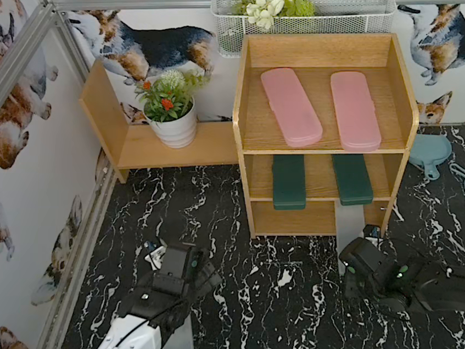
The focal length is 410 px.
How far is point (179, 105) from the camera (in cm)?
100.6
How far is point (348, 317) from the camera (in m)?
0.884
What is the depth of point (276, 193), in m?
0.874
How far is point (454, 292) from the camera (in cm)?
57.6
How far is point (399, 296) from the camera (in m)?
0.650
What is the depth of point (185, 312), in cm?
63.3
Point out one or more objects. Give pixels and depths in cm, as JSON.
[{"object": "wooden three-tier shelf", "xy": [391, 93], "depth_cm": 86.2}, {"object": "low wooden corner shelf", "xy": [130, 146], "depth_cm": 111.7}, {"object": "red flower plant white pot", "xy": [169, 106], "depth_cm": 99.4}]
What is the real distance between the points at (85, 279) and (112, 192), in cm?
25.0
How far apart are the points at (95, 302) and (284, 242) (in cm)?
44.1
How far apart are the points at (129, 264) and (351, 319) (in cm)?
52.5
